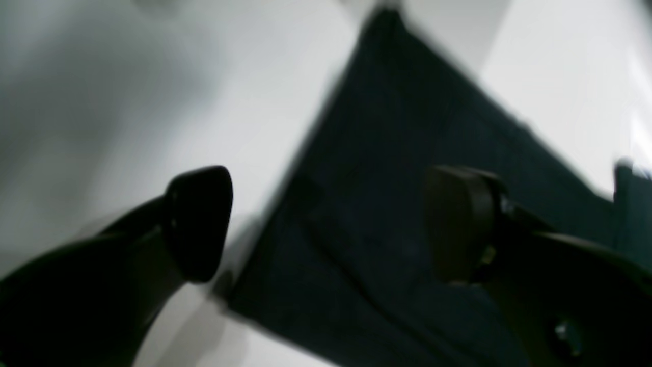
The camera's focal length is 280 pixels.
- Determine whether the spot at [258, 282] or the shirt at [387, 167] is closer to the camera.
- The spot at [258, 282]
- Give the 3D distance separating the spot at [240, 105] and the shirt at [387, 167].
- 0.137 m
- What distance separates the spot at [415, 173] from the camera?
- 0.263 m
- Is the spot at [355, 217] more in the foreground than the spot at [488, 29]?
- Yes
